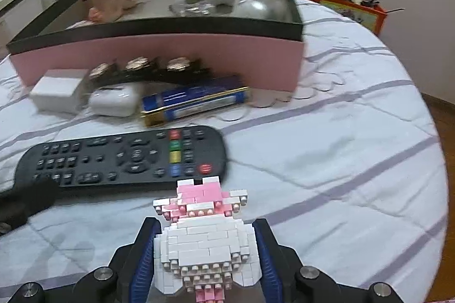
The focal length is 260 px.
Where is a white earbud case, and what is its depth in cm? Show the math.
Position in the image: (115, 98)
Opposite edges: (117, 85), (117, 117)
Apparent size = 117 − 85 = 32 px
True size ≈ 2.4 cm
Depth = focal length × true size ÷ apparent size = 260 × 2.4 ÷ 32 = 19.5 cm
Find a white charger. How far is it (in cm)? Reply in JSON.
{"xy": [56, 90], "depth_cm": 18.5}
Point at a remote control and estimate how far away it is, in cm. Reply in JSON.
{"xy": [122, 161], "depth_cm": 14.9}
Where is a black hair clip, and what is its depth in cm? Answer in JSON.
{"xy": [147, 69], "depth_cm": 17.5}
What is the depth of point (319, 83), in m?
0.195
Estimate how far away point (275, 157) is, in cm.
15.6
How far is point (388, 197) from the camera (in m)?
0.133
